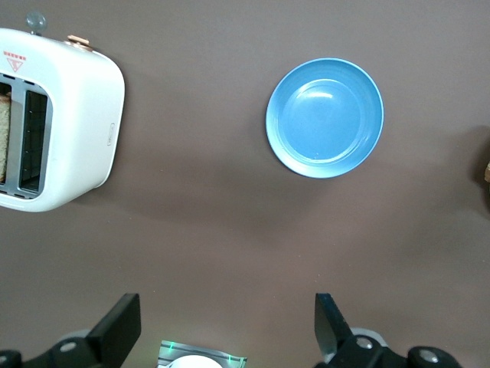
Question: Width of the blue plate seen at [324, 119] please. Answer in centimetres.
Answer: 19.7 cm

